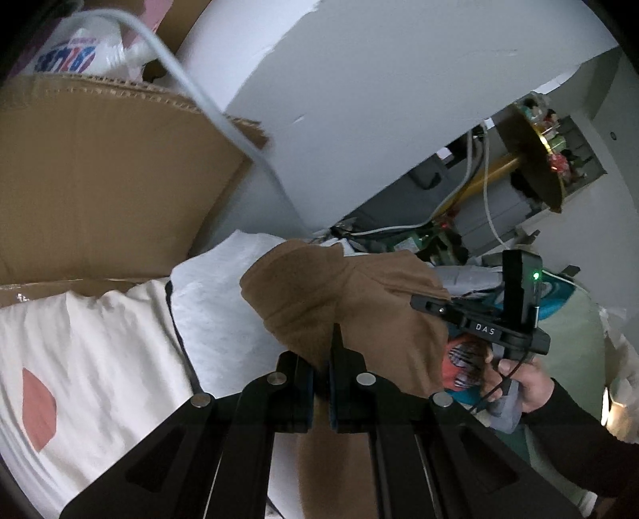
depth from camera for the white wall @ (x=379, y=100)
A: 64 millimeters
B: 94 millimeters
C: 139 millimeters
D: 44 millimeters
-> C
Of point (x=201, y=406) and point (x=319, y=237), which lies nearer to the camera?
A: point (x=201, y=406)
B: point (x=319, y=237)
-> A
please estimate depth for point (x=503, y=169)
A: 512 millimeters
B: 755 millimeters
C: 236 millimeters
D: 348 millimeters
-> B
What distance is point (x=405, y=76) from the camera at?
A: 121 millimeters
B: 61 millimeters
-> A
